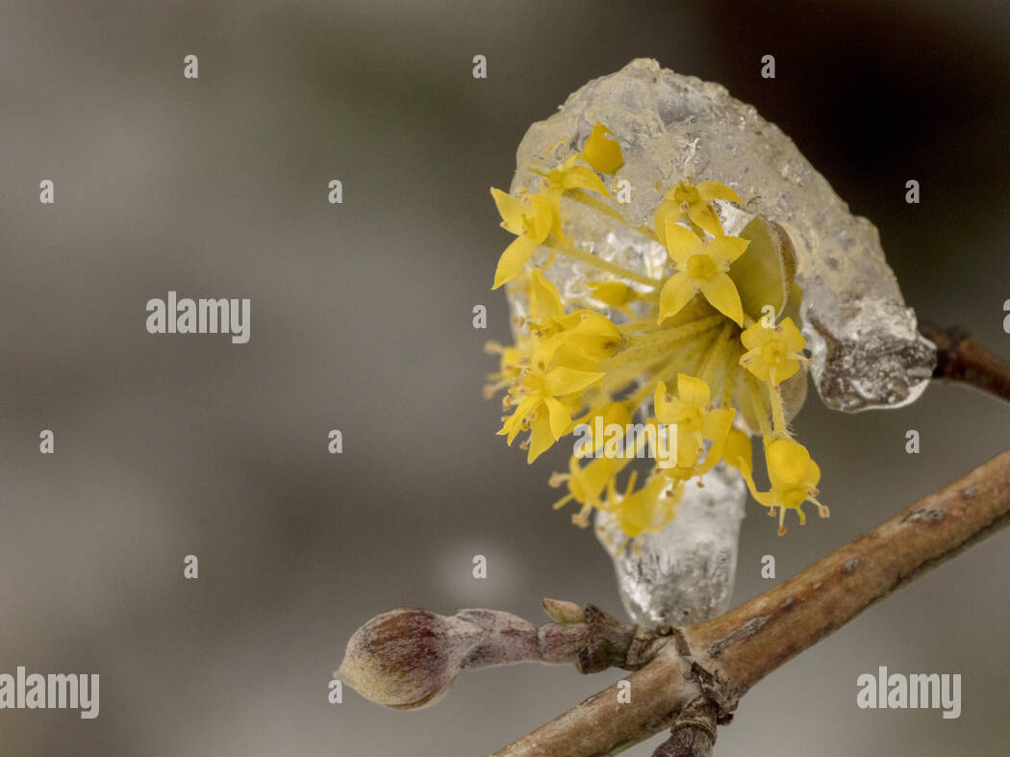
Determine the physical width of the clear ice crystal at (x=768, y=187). About 1.4 cm
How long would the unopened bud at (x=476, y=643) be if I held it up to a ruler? About 1.2 cm
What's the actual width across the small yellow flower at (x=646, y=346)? About 1.8 cm
